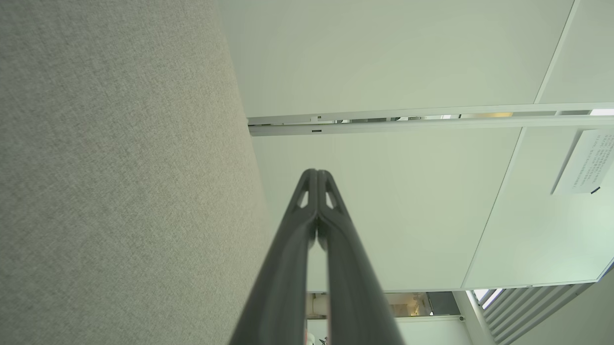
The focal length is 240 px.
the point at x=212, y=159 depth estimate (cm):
30.0
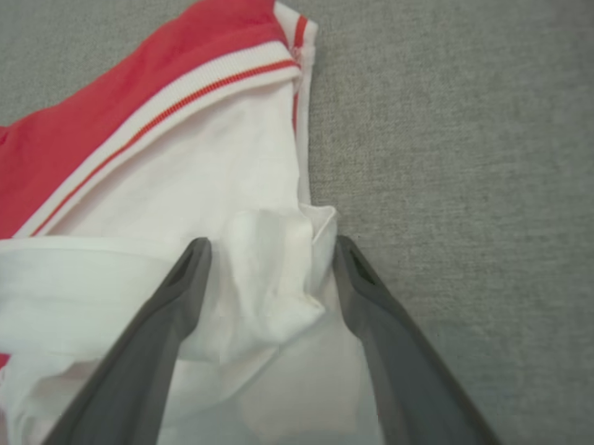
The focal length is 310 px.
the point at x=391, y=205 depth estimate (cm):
10.4
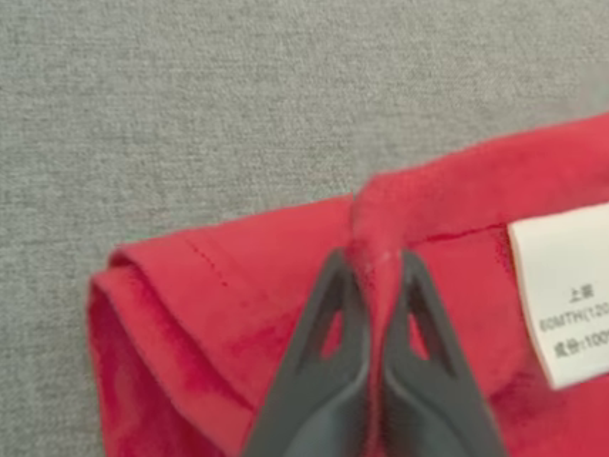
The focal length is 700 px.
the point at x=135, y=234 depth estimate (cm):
16.4
